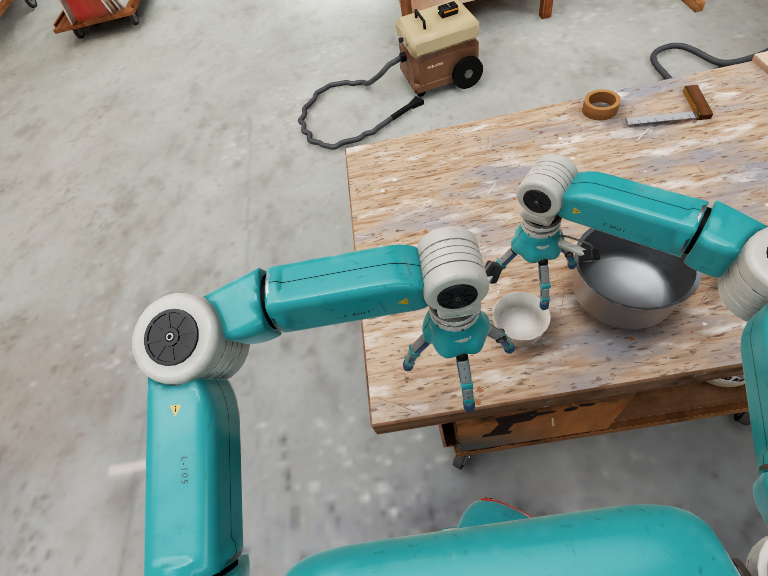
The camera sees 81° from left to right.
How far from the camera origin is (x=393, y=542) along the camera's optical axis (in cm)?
42.5

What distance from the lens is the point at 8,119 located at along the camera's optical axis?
3.791 meters

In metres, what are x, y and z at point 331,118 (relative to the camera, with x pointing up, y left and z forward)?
(1.141, 0.353, 3.021)

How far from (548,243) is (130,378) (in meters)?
2.113

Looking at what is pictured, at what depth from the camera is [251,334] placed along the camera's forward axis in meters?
0.458

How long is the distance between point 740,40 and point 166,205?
368.4 centimetres

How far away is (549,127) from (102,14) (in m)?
4.747

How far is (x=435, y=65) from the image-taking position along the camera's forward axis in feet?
9.204

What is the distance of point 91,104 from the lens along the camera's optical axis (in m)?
3.690

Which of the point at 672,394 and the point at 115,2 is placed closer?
the point at 672,394

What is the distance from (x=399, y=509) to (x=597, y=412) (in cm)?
78.7

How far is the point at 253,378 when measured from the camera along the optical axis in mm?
2032

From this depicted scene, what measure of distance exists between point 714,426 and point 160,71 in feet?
14.568

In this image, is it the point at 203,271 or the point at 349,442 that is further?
the point at 203,271

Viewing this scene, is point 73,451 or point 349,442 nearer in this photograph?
point 349,442

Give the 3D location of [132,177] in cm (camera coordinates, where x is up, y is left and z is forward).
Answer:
(74.7, 170.0, 303.5)

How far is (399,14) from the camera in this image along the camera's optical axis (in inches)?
143.56

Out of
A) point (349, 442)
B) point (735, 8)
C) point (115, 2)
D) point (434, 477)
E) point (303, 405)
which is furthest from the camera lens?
point (115, 2)

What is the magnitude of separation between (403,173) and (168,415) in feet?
3.480

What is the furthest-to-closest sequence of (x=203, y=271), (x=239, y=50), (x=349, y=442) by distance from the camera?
(x=239, y=50), (x=203, y=271), (x=349, y=442)

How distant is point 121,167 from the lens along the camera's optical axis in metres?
3.122

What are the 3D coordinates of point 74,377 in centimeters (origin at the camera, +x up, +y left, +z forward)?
(-43.9, 151.9, 220.3)

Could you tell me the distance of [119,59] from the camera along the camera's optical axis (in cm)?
406.3
